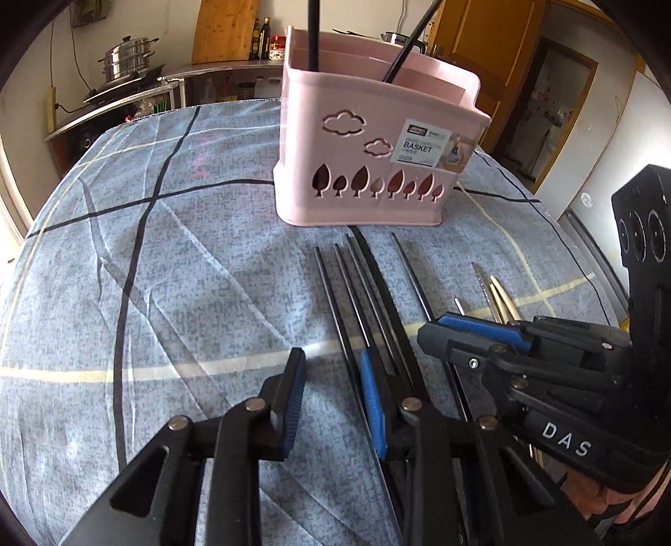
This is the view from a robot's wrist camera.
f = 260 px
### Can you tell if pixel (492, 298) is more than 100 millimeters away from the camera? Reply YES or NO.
YES.

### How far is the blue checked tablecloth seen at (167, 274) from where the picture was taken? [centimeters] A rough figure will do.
14 centimeters.

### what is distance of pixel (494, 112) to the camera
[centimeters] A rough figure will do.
115 centimeters.

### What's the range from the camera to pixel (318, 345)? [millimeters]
131 millimeters.

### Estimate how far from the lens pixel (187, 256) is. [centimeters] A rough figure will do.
15 centimeters.

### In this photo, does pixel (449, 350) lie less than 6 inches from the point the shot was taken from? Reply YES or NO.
YES.

